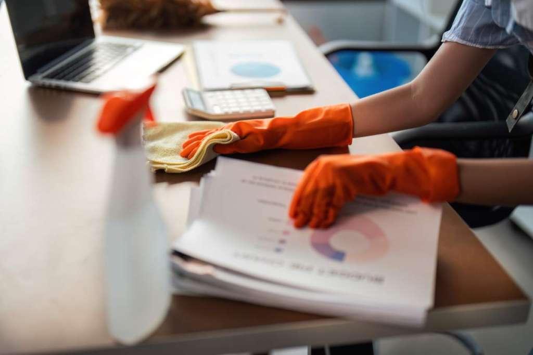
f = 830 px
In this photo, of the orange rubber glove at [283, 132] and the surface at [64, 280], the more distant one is the orange rubber glove at [283, 132].
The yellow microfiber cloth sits 1.09 metres from the camera.
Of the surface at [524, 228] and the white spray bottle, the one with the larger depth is the surface at [524, 228].
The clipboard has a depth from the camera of 1.39 metres.
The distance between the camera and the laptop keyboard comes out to 1.37 metres.
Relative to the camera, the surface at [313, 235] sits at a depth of 0.89 metres.
